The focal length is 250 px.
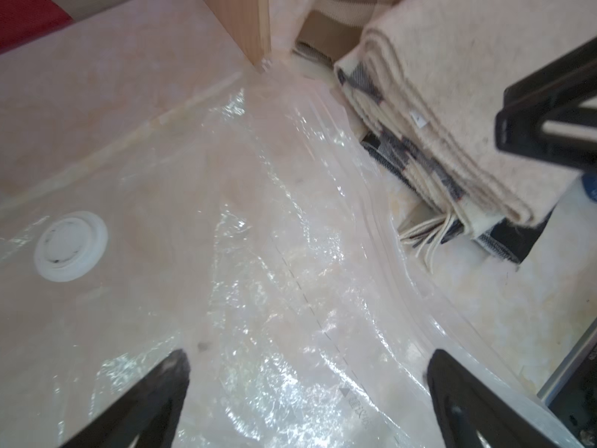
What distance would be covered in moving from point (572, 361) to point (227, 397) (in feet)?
1.280

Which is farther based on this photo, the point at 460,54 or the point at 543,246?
the point at 543,246

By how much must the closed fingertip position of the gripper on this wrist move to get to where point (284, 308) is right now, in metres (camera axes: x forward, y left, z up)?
(0.183, 0.020, -0.038)

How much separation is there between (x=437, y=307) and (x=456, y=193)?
12.4 cm

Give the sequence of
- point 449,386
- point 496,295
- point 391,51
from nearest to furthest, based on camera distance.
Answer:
point 449,386, point 391,51, point 496,295

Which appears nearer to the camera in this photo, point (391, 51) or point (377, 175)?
point (391, 51)

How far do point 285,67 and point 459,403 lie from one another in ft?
1.241

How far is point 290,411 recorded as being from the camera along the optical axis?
0.845 ft

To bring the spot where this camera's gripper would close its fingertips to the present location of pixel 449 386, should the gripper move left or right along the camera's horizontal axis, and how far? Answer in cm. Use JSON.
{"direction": "right", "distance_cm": 4.4}

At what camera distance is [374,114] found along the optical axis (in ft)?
0.955

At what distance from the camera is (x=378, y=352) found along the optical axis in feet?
0.891

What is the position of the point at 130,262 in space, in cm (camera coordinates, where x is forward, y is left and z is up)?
(28.4, 18.2, -3.9)

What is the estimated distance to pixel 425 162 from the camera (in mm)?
279

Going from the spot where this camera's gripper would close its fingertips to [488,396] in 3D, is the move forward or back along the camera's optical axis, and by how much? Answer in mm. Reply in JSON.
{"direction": "back", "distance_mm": 28}

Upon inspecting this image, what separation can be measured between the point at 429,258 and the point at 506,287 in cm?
10.0

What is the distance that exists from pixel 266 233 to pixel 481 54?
11.38 inches

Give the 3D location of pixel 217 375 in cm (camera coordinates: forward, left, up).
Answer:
(26.3, 8.2, -14.5)

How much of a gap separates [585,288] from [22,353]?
63.2 cm

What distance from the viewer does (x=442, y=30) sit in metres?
0.243

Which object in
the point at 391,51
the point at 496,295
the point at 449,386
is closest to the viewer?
the point at 449,386

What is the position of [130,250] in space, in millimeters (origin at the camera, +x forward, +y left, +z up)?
(286, 184, -27)

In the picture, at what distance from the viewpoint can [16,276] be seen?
0.277 metres

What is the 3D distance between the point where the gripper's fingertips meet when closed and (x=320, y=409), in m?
0.209

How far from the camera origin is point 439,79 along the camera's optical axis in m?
0.236

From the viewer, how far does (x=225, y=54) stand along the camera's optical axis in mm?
346

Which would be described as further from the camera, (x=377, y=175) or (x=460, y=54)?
(x=377, y=175)

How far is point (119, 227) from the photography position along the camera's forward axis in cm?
29.2
